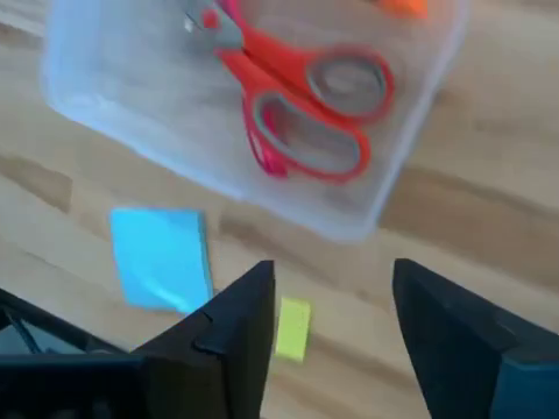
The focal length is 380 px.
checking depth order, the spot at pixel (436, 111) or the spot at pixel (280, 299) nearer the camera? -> the spot at pixel (436, 111)
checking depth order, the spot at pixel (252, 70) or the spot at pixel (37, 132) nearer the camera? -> the spot at pixel (252, 70)
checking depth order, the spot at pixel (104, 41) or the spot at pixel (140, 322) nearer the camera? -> the spot at pixel (104, 41)
